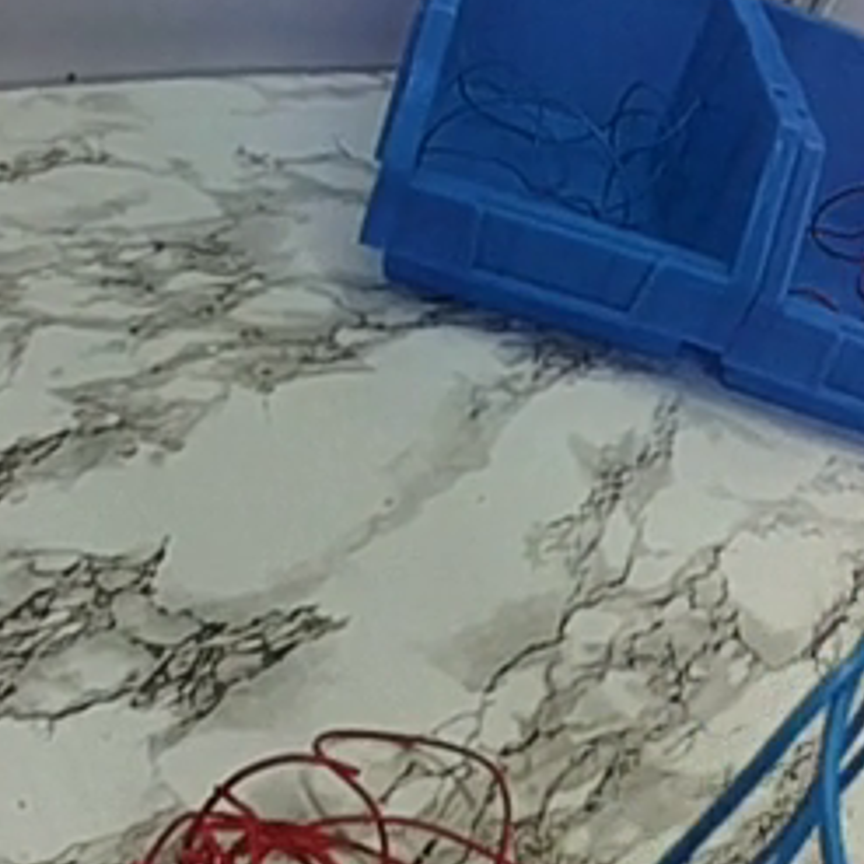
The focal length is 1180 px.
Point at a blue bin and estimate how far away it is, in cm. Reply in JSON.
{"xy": [603, 148], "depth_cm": 62.4}
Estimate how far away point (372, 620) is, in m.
0.343
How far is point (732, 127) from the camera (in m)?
0.491
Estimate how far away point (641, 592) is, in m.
0.387
